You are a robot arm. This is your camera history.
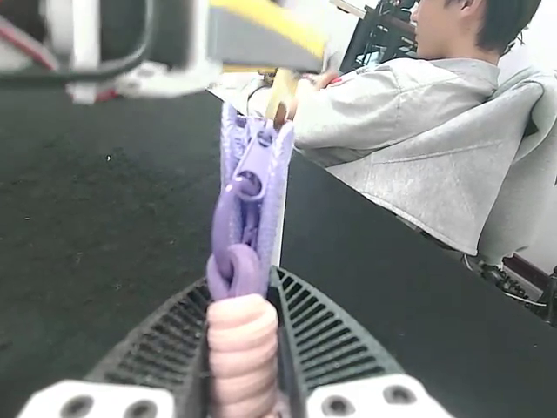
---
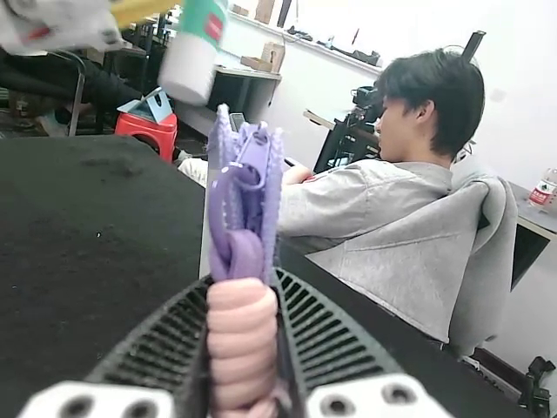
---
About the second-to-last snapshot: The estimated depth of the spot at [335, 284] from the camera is 445 mm.
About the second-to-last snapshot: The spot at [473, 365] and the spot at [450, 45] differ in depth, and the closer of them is the spot at [473, 365].
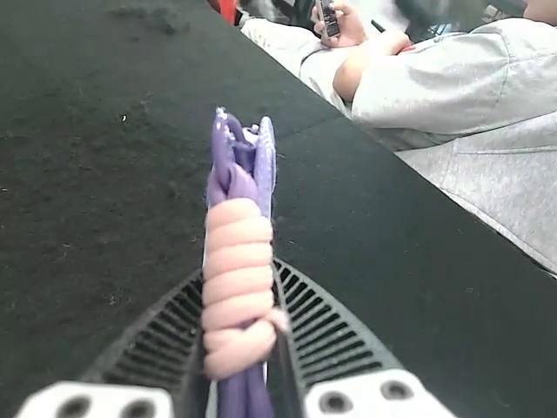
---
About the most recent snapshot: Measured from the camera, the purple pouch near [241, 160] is 130 mm away.
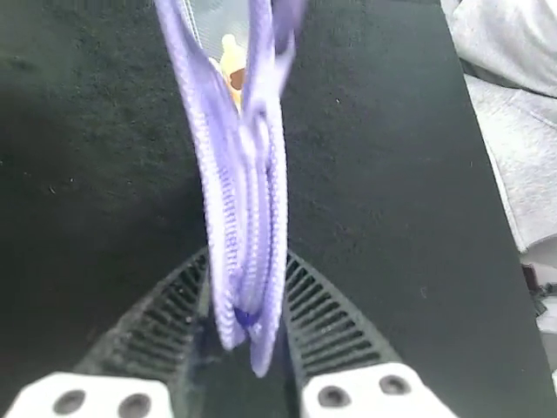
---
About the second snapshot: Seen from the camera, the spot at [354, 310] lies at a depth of 557 mm.
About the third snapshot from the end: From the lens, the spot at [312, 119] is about 1834 mm away.
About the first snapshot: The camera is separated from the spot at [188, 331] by 100 mm.
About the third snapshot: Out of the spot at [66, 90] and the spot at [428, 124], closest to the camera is the spot at [66, 90].
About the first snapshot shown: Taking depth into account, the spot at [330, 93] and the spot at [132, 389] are 690 mm apart.
